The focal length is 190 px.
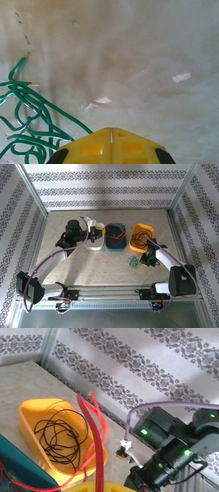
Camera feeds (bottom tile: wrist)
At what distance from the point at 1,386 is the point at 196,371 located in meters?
0.613

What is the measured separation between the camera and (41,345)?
0.797 m

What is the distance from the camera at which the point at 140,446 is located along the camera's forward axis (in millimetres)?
693

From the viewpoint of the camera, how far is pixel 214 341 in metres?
0.596

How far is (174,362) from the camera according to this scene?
0.657 m

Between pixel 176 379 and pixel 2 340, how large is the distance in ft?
1.919

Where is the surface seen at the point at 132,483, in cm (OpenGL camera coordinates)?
(4.8, -15.5, -40.4)

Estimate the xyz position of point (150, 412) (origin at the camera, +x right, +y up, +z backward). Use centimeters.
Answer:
(7.8, -0.5, -37.8)

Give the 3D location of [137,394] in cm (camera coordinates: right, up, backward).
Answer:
(10.4, 5.7, -74.5)

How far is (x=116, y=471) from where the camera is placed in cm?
54.5

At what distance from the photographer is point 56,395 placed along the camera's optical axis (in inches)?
26.79

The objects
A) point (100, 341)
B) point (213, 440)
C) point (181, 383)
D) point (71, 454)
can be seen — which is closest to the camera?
point (213, 440)

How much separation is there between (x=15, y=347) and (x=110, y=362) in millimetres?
346

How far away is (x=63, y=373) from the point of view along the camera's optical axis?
841 millimetres

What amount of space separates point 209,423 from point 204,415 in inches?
1.02

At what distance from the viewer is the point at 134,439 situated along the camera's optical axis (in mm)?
711

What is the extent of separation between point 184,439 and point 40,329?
0.663m

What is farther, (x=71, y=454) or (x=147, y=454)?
(x=147, y=454)

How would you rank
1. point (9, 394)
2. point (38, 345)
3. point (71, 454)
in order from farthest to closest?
point (38, 345), point (9, 394), point (71, 454)

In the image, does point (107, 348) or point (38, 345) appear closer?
point (107, 348)

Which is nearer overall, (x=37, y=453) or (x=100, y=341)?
(x=37, y=453)

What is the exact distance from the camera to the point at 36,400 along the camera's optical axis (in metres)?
0.508

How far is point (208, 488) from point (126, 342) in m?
0.594
